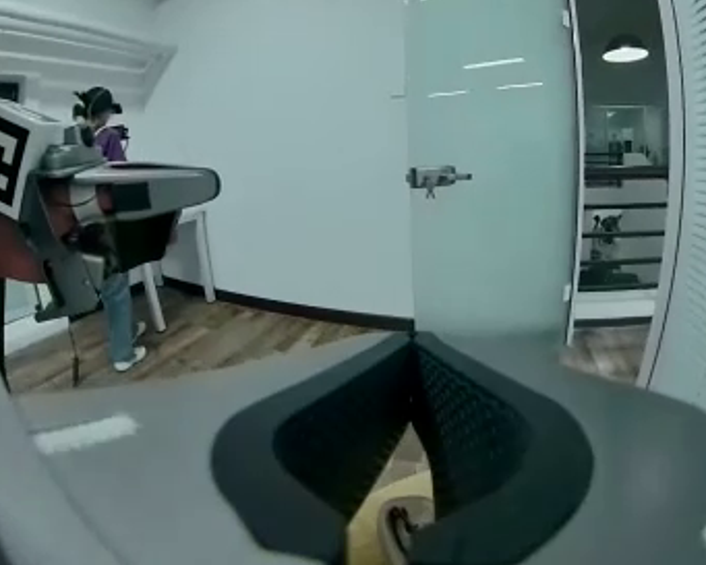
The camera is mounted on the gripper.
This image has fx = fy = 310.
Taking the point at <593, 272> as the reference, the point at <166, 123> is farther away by 1.8 ft.
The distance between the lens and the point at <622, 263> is 5.2 ft.
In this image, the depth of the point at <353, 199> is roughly 6.0 ft.
